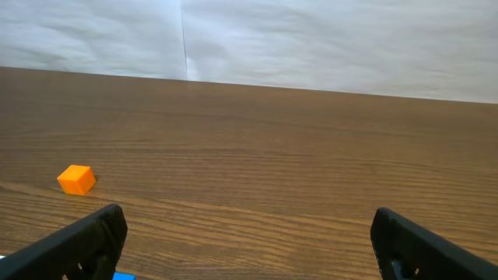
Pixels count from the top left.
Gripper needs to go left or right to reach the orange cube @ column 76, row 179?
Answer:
To bring the tool in line with the orange cube @ column 76, row 179, nudge it left.
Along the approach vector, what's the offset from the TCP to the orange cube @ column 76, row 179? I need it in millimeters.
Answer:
The orange cube @ column 76, row 179 lies ahead of the gripper tips, along the gripper axis, by 175 millimeters.
